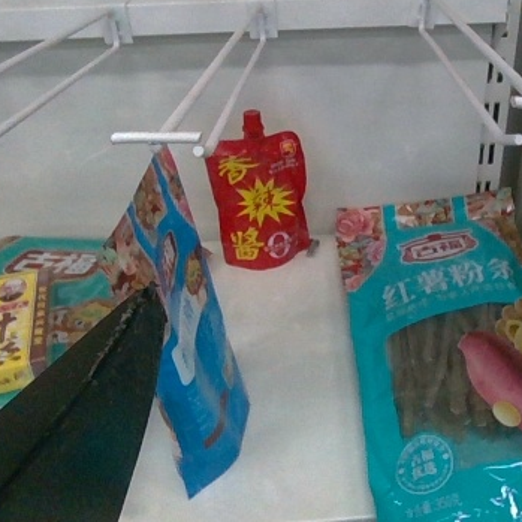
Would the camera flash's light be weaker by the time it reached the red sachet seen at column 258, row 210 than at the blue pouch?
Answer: Yes
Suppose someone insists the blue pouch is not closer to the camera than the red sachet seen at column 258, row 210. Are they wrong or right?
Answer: Wrong
